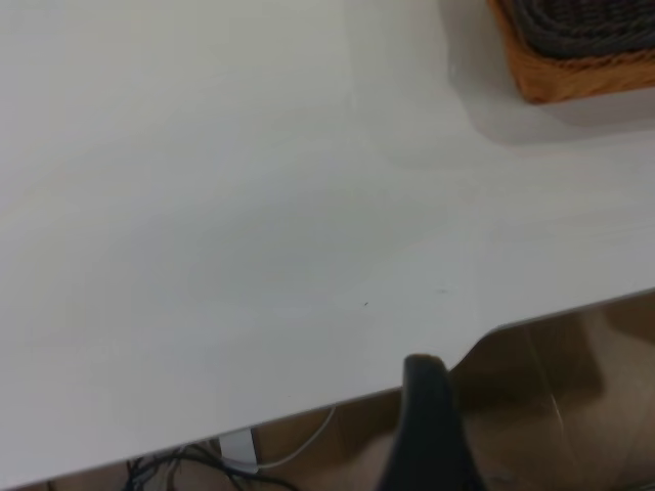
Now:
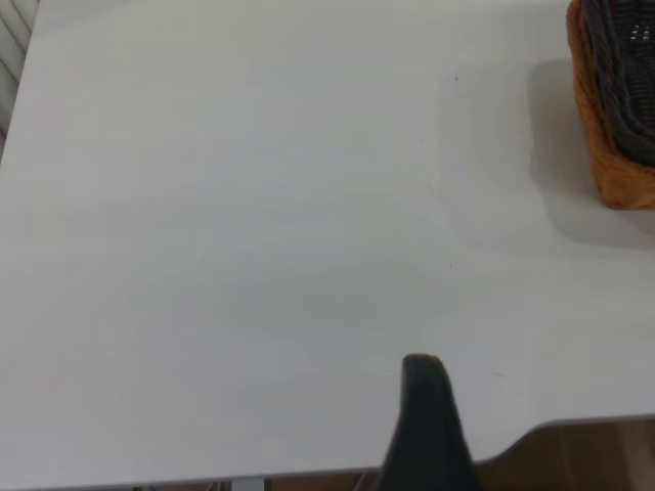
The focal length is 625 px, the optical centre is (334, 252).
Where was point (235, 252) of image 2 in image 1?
[163, 212]
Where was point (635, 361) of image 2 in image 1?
[569, 253]
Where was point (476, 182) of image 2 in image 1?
[396, 98]
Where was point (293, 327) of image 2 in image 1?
[236, 279]
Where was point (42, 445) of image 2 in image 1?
[5, 441]
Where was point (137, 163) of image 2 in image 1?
[39, 133]
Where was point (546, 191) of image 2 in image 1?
[466, 97]
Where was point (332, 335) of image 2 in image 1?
[276, 279]
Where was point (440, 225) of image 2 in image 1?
[367, 149]
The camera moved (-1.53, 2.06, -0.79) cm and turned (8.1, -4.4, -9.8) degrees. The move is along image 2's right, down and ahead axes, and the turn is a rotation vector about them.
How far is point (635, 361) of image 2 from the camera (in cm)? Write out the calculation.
In image 1: (569, 253)
Lens distortion: small
With the camera's turn undone = (569, 253) rotated by (-8.1, 4.4, 9.8) degrees = (618, 390)
Parallax in y = 390 - 361 = 29 px
Pixels from centre = 390 - 252 = 138 px
Depth = (focal length × move down - pixels from centre × move ahead) / parallax = (625 × 2.06 - 138 × (-0.79)) / 29 = (1287.5 - (-109.02)) / 29 = 1396.52 / 29 = 48.2 cm
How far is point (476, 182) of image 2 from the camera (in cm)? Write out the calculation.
In image 1: (396, 98)
Lens distortion: small
With the camera's turn undone = (396, 98) rotated by (-8.1, 4.4, 9.8) degrees = (460, 204)
Parallax in y = 204 - 182 = 22 px
Pixels from centre = 204 - 252 = -48 px
Depth = (focal length × move down - pixels from centre × move ahead) / parallax = (625 × 2.06 - (-48) × (-0.79)) / 22 = (1287.5 - 37.92) / 22 = 1249.58 / 22 = 56.8 cm
